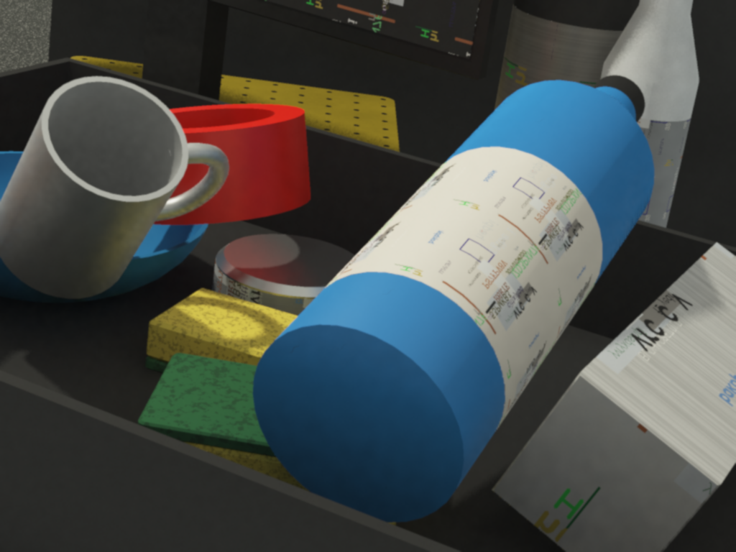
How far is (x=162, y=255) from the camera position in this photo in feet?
2.559

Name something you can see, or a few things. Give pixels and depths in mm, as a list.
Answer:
- bottle (456,301): 559 mm

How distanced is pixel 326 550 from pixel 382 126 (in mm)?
758

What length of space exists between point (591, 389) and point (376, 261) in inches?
3.96

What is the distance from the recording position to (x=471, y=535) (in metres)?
0.641

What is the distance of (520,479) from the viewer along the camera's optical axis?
61.8 cm

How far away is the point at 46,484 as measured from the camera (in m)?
0.561

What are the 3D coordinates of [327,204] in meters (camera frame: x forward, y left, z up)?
(0.934, 0.025, 0.045)

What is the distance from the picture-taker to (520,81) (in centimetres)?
97.7

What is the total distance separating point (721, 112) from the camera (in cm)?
132.3

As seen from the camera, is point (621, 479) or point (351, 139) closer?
point (621, 479)

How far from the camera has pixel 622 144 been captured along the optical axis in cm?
68.7

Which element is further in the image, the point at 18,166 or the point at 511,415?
the point at 511,415

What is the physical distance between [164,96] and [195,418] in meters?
0.397

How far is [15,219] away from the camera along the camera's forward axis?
70.7 cm

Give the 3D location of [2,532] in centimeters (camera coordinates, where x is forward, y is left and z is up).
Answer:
(57.8, 14.2, -10.0)

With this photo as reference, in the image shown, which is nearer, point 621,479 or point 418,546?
point 418,546

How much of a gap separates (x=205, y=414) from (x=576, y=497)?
0.516 ft
